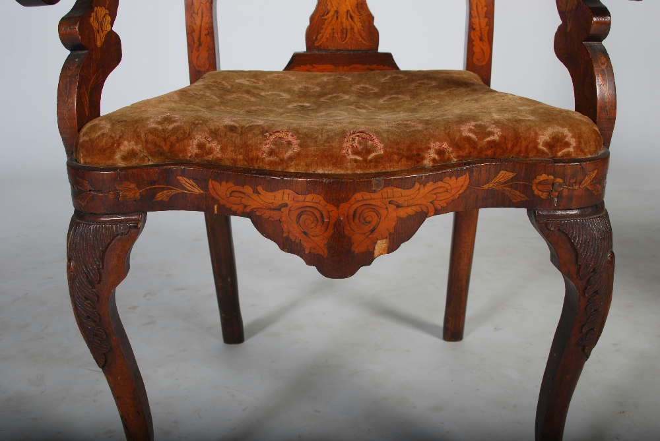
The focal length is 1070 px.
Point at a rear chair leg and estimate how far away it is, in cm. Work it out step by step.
Location: (224, 275)
Opposite edges: (216, 215), (235, 343)
Span in the image = sqrt((235 - 216)**2 + (343 - 215)**2) = 129 px
Actual span ~ 19.5 cm
Distance from the camera = focal length * actual span / span in the image = 1070 * 19.5 / 129 = 161.7 cm
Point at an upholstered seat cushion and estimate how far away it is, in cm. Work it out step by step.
Location: (336, 122)
Opposite edges: (83, 130), (590, 122)
Span in the image = sqrt((590 - 83)**2 + (130 - 122)**2) = 507 px
Actual span ~ 54.5 cm
Distance from the camera = focal length * actual span / span in the image = 1070 * 54.5 / 507 = 115.0 cm
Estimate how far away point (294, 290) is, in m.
1.907
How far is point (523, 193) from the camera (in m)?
1.153
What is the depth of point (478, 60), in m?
1.549
